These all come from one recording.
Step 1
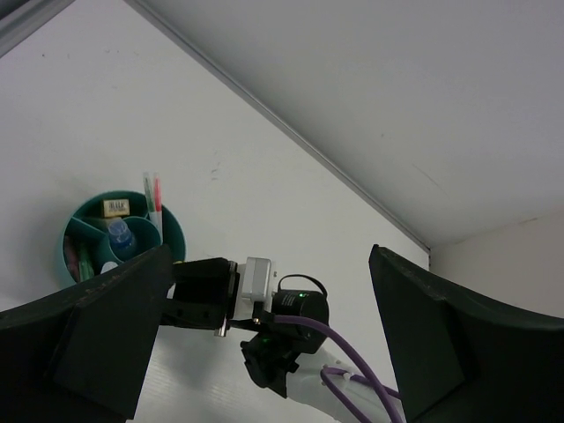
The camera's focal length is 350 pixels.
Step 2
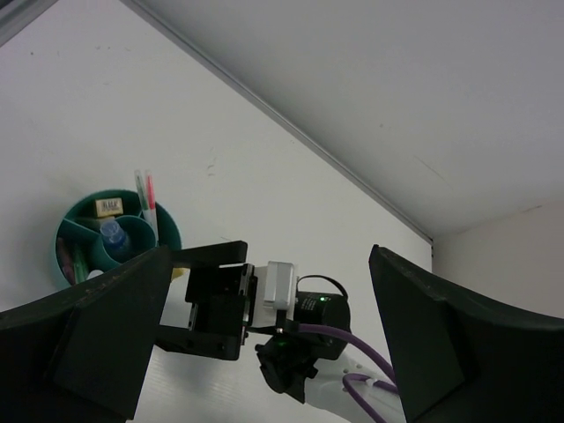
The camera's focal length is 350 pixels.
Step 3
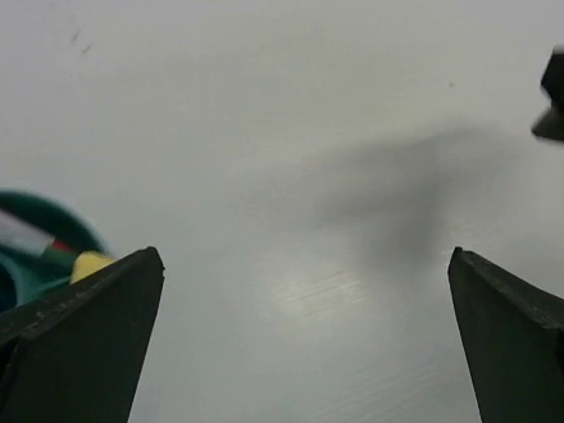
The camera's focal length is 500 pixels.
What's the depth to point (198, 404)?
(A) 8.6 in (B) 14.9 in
B

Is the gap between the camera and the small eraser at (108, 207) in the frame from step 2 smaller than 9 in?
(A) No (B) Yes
A

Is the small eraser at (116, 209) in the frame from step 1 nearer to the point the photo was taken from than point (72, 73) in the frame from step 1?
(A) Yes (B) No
A

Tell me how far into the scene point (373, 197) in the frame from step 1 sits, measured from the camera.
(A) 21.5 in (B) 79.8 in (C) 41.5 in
C

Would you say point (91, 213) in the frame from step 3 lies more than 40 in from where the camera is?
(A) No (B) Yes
A

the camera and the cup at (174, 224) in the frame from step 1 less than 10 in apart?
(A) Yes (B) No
B

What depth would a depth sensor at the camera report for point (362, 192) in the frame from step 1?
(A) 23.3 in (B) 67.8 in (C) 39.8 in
C

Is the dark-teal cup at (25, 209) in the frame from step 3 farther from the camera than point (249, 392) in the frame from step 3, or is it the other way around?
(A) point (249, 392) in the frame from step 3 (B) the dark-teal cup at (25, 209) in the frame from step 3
A

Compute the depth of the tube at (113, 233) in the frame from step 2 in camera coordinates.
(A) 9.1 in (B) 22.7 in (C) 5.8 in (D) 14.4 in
D

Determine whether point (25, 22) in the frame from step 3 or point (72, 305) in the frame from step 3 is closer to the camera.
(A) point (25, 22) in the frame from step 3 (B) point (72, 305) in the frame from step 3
B

